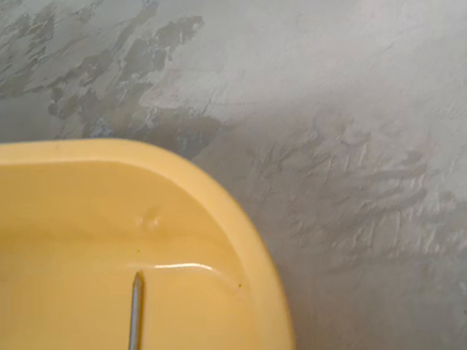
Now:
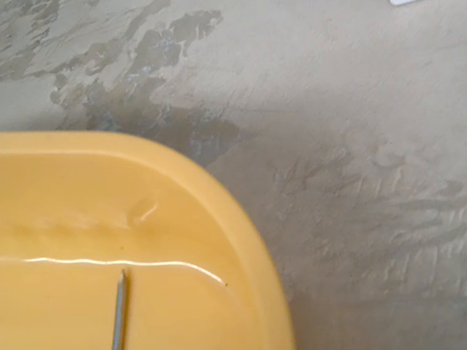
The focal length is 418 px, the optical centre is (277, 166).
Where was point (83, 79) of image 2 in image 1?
[77, 90]
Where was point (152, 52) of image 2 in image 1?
[140, 60]
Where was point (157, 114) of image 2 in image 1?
[146, 116]
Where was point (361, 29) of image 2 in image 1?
[329, 21]
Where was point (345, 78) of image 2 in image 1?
[316, 67]
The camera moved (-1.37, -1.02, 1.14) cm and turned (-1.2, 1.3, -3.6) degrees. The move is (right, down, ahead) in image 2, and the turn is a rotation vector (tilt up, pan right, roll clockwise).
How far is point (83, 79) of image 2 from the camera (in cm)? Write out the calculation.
Same point in image 1: (77, 90)
Lens distortion: small, but non-square pixels can throw off triangulation
Estimated depth ≈ 27.0 cm
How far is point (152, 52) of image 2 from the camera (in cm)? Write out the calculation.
Same point in image 1: (140, 60)
Lens distortion: small, but non-square pixels can throw off triangulation
Estimated depth ≈ 25.4 cm
